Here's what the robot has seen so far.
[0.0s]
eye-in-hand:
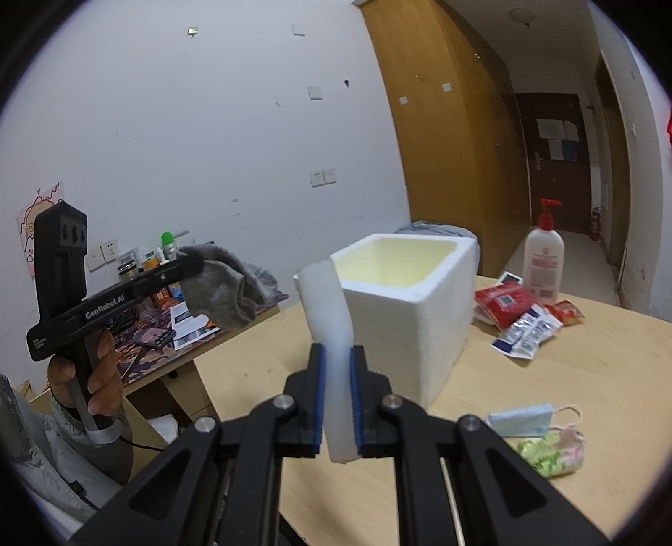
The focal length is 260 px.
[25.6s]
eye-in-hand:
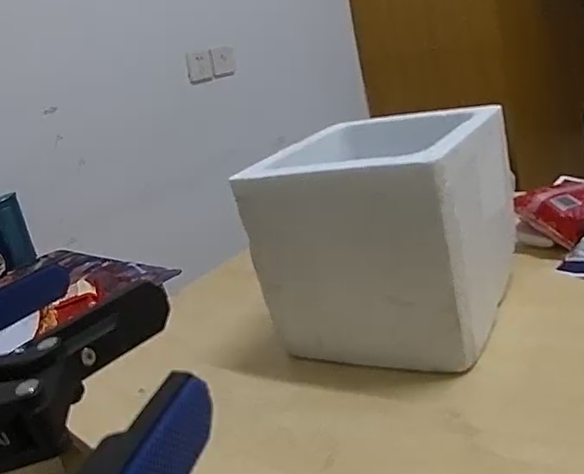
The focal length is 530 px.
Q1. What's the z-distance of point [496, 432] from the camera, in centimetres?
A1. 29.5 centimeters

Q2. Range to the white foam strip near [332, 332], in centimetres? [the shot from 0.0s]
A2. 12.3 centimeters

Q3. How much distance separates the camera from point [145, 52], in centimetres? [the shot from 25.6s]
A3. 131.9 centimeters

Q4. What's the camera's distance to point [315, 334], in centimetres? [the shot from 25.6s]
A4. 42.1 centimeters

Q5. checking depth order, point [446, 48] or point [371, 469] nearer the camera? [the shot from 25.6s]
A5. point [371, 469]

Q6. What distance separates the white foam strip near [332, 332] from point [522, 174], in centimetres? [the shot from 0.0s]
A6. 356.0 centimeters

